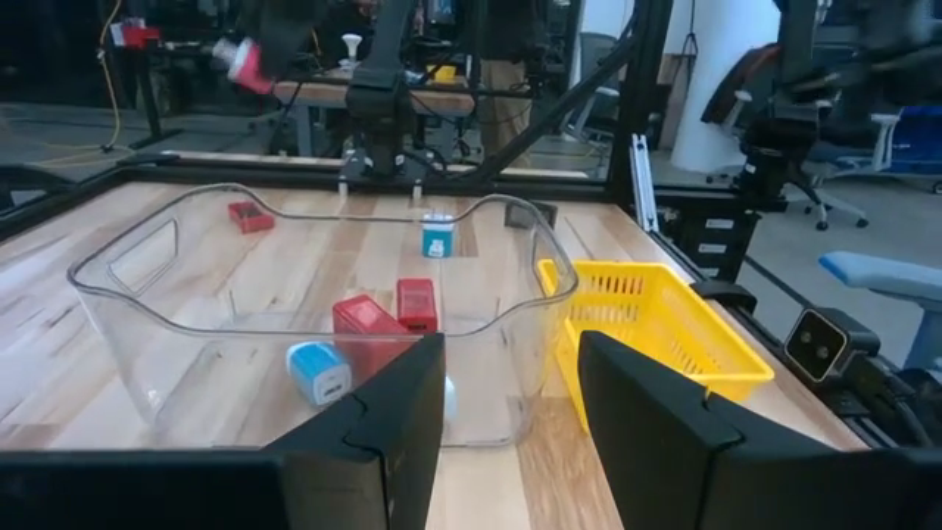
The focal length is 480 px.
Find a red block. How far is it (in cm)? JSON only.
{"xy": [417, 314], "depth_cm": 33.1}
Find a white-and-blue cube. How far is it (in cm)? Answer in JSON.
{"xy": [318, 368], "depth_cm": 24.6}
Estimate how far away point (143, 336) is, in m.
0.229
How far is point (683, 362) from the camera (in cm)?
35.9
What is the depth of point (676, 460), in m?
0.066
